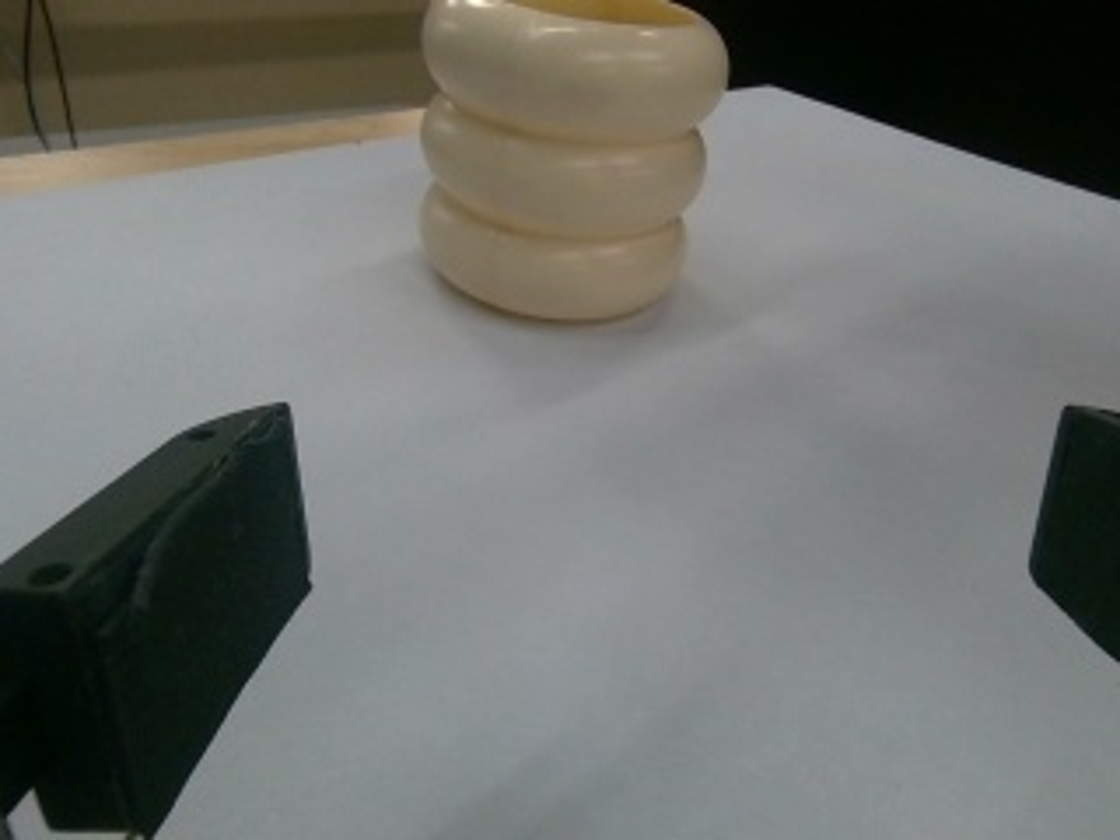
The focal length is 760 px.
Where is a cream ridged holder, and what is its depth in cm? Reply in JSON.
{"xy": [579, 78], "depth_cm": 22.0}
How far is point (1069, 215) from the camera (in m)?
0.455
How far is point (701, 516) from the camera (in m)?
0.205
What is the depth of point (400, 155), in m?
0.393
